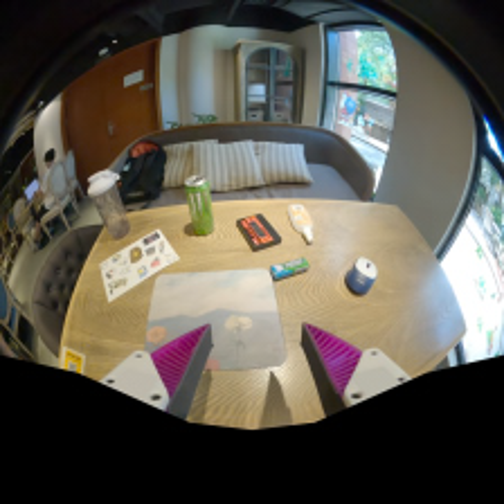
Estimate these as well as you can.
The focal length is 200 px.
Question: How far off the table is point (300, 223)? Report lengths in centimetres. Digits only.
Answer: 2.1

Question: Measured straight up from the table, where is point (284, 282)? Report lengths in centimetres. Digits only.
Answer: 0.0

